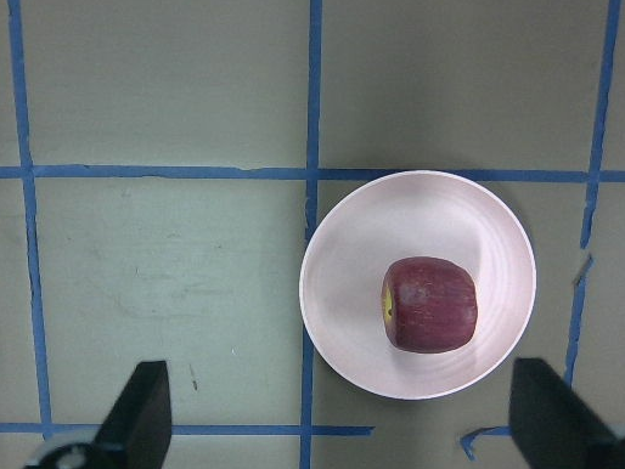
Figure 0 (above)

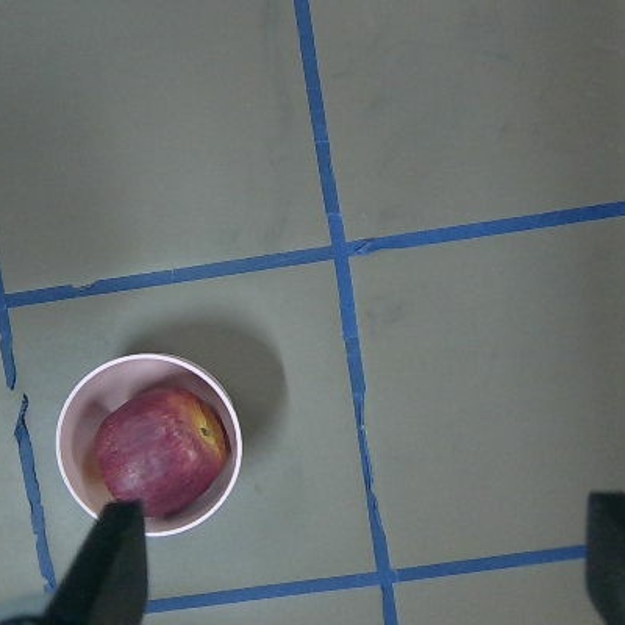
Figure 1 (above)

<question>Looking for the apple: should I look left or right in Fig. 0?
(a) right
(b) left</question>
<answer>(a)</answer>
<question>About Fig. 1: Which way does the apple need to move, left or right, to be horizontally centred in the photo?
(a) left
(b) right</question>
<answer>(b)</answer>
